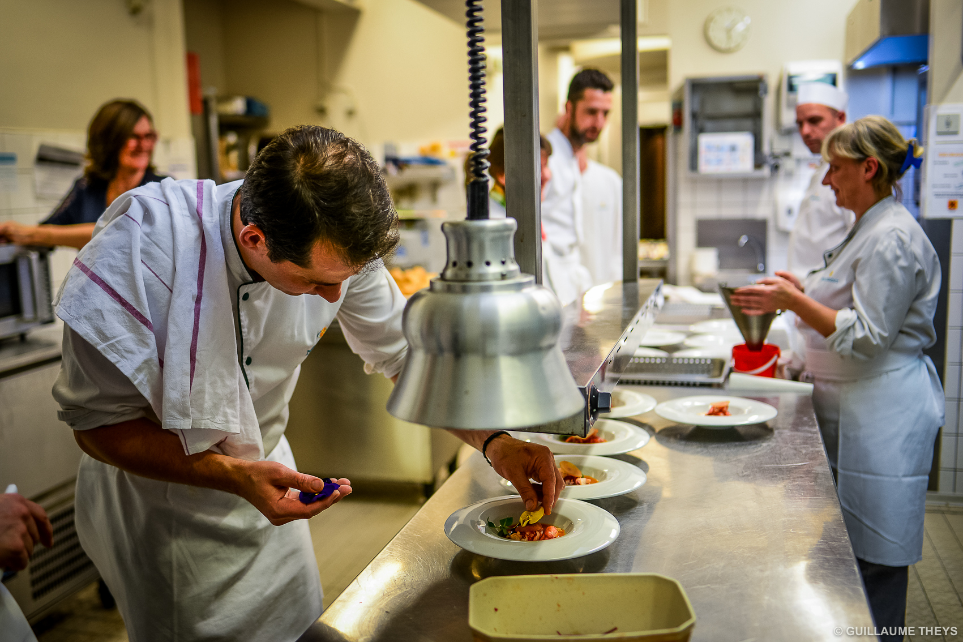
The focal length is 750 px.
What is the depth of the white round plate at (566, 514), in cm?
133.8
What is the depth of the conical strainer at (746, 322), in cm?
254.9
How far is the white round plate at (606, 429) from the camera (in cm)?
187.9
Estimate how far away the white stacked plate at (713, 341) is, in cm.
308.8
